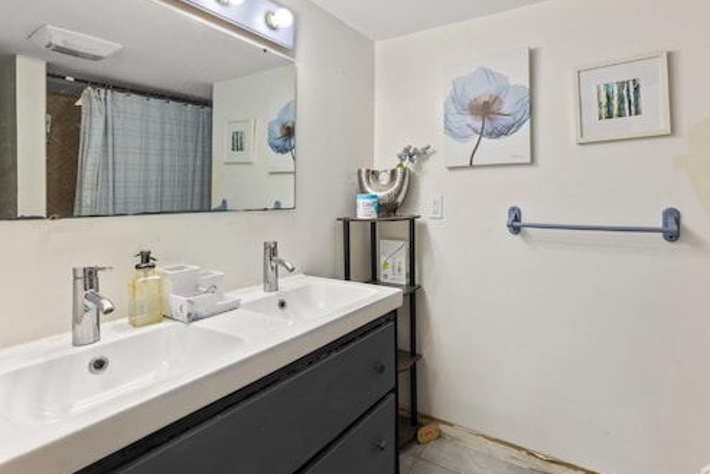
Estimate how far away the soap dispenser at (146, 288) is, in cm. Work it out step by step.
Opposite edges: (146, 249), (146, 326)
True span ≈ 22.0 cm
Span in pixels = 326 − 249 = 77 px
Focal length ≈ 390 px
Depth = focal length × true span / span in pixels = 390 × 22.0 / 77 = 111.4 cm
